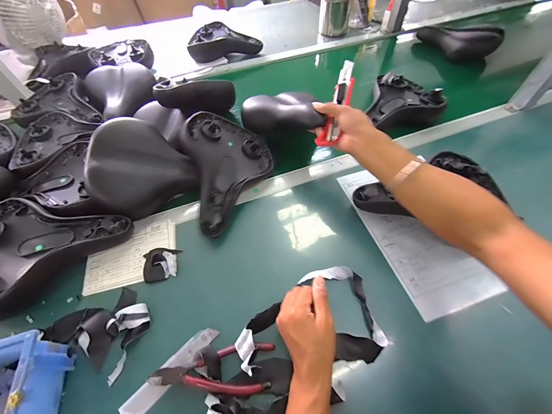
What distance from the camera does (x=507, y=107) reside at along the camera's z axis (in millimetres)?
639

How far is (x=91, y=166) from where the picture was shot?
415 millimetres

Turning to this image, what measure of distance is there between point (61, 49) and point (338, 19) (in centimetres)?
99.0

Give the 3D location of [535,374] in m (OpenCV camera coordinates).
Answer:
(0.326, 0.210, 0.302)

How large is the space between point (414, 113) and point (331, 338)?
1.864 feet

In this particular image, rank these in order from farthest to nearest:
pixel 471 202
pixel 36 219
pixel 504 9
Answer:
pixel 504 9
pixel 36 219
pixel 471 202

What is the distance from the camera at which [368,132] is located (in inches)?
14.53

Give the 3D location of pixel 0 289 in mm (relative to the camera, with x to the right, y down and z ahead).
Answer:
(-405, 121, 354)

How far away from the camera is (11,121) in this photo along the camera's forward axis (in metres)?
0.643

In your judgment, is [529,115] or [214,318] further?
[529,115]

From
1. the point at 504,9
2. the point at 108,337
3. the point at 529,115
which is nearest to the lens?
the point at 108,337

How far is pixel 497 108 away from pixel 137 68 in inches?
39.41

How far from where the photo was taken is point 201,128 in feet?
1.498

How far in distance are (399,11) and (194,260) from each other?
1099 millimetres

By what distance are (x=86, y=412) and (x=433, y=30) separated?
1.283 meters

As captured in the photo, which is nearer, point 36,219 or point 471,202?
point 471,202

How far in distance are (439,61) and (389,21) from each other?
25.2 centimetres

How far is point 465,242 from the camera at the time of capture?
0.308 metres

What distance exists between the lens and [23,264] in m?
0.378

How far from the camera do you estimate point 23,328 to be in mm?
364

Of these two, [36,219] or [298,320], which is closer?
[298,320]

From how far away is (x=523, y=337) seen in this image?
31.1cm

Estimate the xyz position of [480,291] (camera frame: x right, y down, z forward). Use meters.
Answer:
(0.311, 0.129, 0.367)
